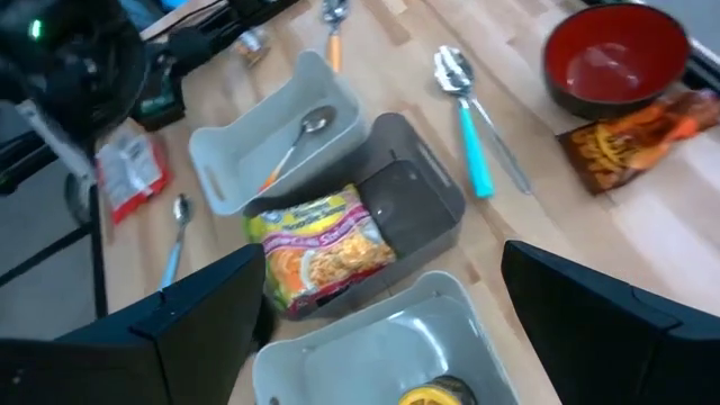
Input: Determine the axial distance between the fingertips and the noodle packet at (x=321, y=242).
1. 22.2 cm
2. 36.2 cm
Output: 1
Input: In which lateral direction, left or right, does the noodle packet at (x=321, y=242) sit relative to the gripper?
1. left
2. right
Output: 1
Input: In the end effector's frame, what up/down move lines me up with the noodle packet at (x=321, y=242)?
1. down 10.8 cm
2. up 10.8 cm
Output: 1
